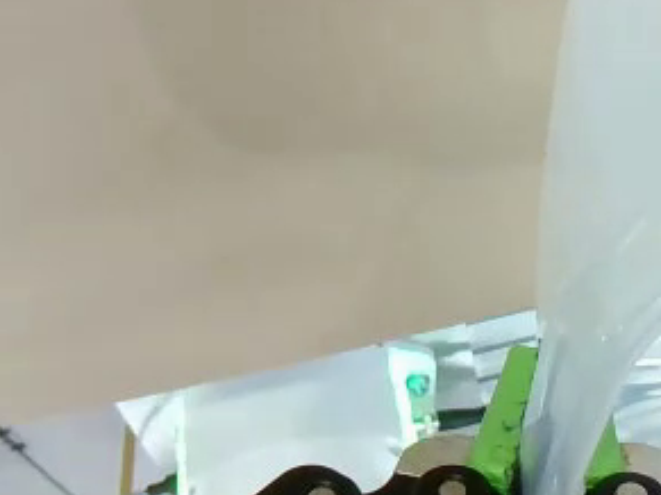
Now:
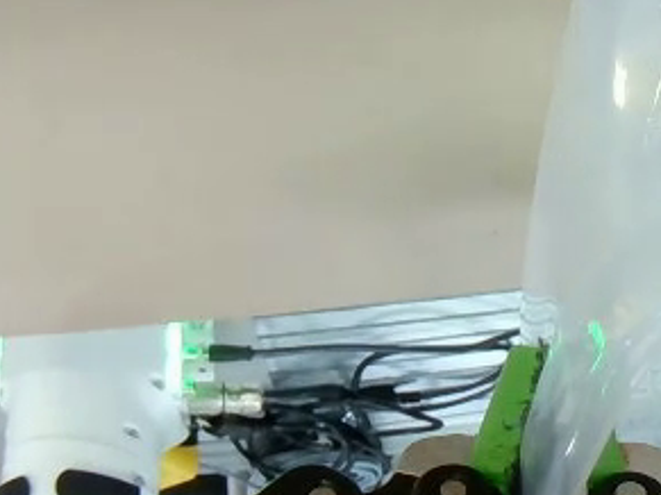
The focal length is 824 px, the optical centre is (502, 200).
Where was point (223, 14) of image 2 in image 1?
out of view
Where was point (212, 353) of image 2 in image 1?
[441, 420]
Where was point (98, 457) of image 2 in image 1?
out of view
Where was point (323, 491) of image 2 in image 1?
on the gripper
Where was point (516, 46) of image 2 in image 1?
out of view
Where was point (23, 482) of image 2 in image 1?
out of view
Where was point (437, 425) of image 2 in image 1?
out of view
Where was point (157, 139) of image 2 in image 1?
[473, 28]
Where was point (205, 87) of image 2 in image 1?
out of view
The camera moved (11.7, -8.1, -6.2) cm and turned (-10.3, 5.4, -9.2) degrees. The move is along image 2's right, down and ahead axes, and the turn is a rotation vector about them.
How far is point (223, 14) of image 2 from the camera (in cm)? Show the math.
In image 1: out of view, so can't triangulate
Depth ≈ 27.6 cm
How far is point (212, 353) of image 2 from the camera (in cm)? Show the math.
In image 1: (441, 420)
Lens distortion: too large to triangulate
Depth ≈ 59.9 cm
